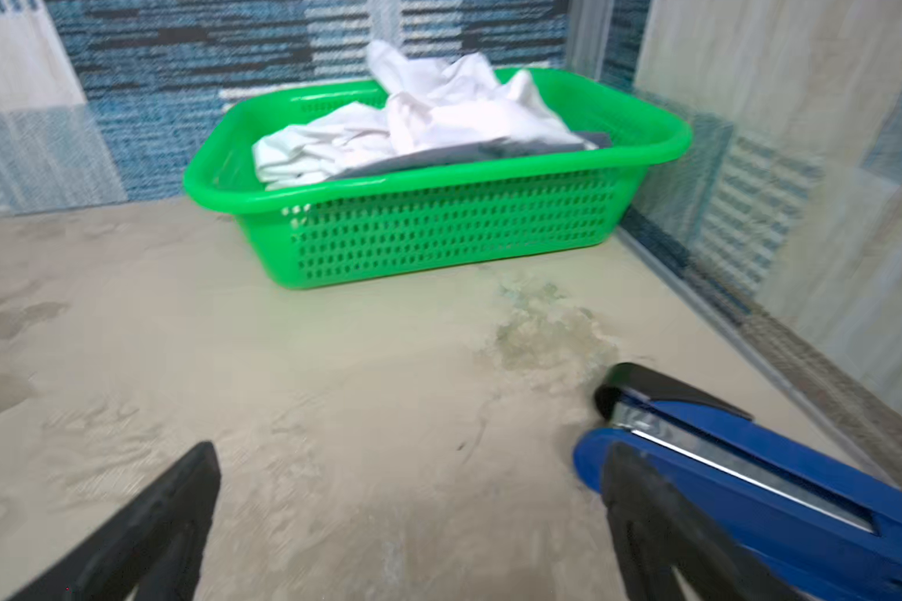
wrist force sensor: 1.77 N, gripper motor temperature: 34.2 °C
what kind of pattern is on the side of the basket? rows of small holes
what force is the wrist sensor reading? the wrist force sensor reads 1.77 N.
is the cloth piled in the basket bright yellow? no, it's mostly white
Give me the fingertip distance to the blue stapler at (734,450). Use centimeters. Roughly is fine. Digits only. 17
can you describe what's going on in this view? a green plastic basket holding crumpled white cloth sits at the back of a worn beige surface, with a blue and black stapler at the lower right. patterned panels in blue, grey and off-white stand behind and to the right. two dark gripper fingers poke in from the bottom.
